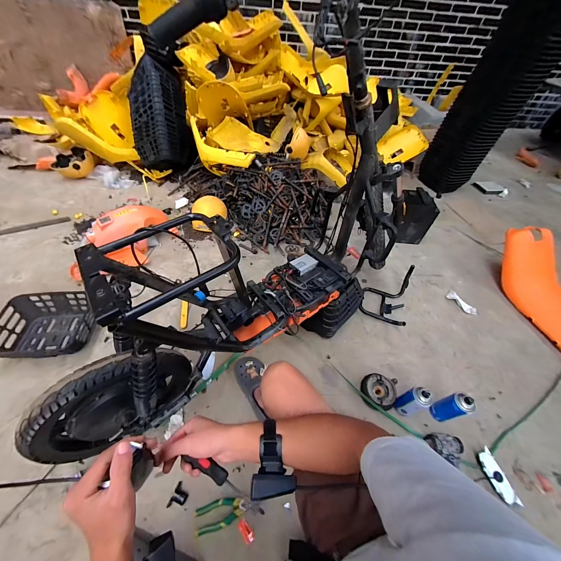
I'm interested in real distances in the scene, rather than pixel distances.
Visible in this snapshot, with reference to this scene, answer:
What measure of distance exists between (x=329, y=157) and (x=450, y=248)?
1.19m

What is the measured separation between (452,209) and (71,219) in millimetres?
2642

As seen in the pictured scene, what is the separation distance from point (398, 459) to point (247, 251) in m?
1.24

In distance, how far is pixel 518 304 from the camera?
134.7cm

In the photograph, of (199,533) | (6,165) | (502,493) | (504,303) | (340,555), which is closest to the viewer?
(340,555)

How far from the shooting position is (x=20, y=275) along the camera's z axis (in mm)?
1187

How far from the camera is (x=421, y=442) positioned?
340 mm

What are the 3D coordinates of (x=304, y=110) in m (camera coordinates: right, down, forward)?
(0.220, -1.588, 2.245)

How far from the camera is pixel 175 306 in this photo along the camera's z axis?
108.7cm

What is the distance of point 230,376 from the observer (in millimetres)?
928

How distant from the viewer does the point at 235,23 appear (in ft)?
6.29

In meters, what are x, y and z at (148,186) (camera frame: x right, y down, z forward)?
(-0.938, -0.666, 1.709)

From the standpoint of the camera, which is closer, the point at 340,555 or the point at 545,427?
the point at 340,555

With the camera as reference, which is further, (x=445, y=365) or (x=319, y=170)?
(x=319, y=170)

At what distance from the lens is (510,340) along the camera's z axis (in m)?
1.11

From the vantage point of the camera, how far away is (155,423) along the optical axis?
0.62 metres

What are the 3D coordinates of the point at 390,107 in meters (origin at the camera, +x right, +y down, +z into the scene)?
(0.272, -0.428, 0.596)

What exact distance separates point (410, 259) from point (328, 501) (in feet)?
4.44

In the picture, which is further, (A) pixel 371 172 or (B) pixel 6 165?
(B) pixel 6 165

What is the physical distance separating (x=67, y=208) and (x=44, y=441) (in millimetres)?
1557

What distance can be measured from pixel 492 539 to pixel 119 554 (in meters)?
0.38

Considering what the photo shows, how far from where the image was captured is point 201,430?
0.41 meters

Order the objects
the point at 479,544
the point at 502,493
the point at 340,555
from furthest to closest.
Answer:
1. the point at 502,493
2. the point at 340,555
3. the point at 479,544
